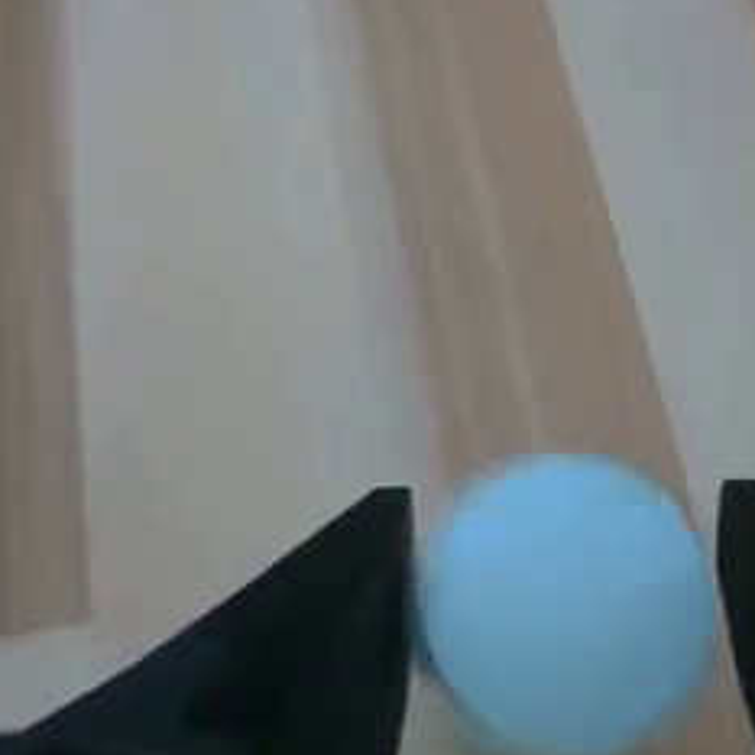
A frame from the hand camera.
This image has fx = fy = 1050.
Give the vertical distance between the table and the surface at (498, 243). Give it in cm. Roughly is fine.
about 0cm
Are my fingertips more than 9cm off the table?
nope
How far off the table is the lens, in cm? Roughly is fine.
about 15cm
